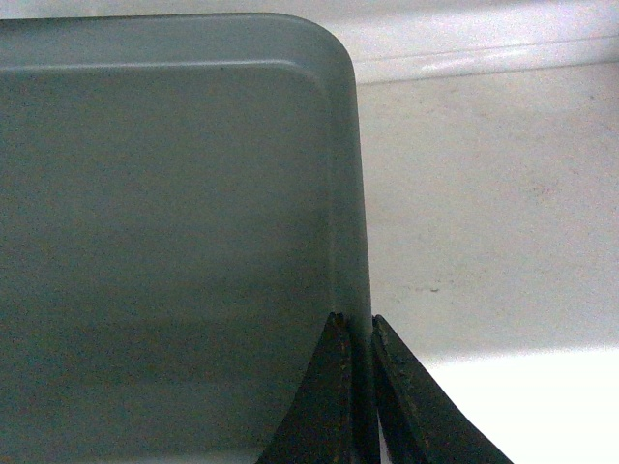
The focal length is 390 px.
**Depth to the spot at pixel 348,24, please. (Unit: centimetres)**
Looks like 26.6 cm.

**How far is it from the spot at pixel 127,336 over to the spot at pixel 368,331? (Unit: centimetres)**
Around 6.5 cm, point to point.

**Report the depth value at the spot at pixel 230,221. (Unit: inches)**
The camera is 4.7 in from the spot at pixel 230,221.

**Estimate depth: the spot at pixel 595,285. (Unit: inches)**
Roughly 7.6 in.

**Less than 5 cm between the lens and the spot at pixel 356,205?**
no

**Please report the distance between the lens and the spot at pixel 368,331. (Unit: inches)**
Maybe 3.5 in.

